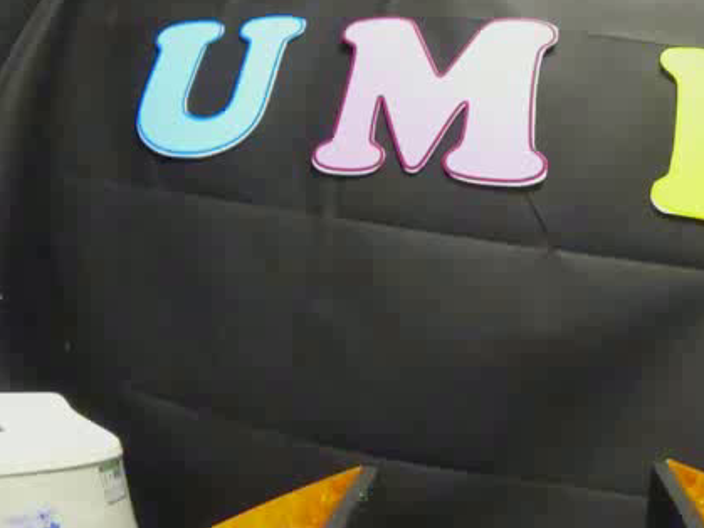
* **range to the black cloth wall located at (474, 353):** 24.7 inches
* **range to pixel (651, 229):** 22.5 inches
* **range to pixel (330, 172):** 29.2 inches
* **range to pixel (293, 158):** 30.2 inches
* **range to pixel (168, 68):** 35.4 inches
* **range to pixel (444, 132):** 27.3 inches
